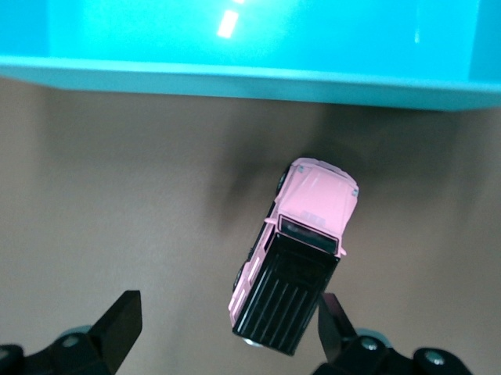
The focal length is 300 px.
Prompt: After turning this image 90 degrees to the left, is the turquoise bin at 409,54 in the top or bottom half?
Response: top

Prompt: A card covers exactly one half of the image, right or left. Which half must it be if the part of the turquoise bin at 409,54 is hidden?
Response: right

